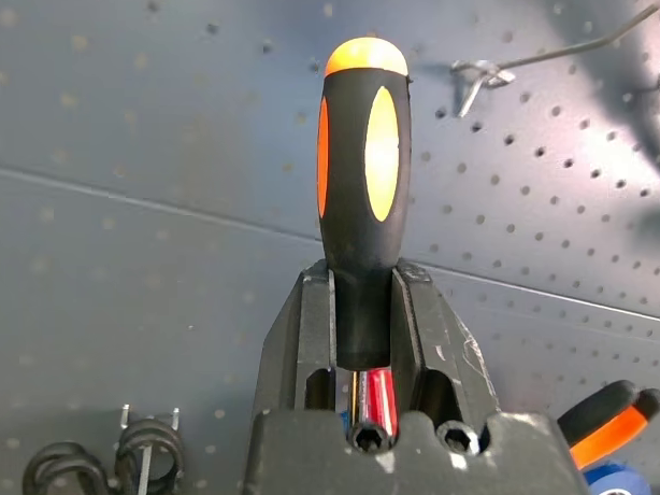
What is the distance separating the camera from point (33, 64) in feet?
0.575

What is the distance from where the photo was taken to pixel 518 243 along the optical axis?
275 millimetres

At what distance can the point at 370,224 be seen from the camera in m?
0.112

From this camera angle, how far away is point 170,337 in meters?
0.221

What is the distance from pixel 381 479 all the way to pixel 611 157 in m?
0.300

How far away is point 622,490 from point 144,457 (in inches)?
15.77

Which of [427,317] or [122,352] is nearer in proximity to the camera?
[427,317]

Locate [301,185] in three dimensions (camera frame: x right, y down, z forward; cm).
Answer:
(-1.5, -3.2, 22.3)

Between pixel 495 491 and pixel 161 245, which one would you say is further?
pixel 161 245

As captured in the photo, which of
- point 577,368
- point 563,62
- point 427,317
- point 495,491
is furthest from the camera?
point 577,368

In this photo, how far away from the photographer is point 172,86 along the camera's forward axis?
19.3cm

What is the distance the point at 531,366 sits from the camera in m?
0.307

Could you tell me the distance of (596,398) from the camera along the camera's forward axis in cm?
26.5

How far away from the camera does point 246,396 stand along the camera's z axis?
0.243 m

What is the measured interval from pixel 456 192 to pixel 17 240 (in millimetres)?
224

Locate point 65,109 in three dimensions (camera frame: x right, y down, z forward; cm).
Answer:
(-11.4, -6.0, 18.3)

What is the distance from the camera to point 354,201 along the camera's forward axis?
112 mm

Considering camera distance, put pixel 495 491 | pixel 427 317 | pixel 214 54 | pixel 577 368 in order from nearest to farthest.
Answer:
1. pixel 495 491
2. pixel 427 317
3. pixel 214 54
4. pixel 577 368

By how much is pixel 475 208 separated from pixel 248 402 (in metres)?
0.177

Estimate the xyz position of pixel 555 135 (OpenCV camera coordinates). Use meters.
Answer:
(0.138, -0.069, 0.260)

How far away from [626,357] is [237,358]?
0.309 m

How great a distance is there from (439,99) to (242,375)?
0.187 m

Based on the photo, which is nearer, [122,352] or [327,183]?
[327,183]
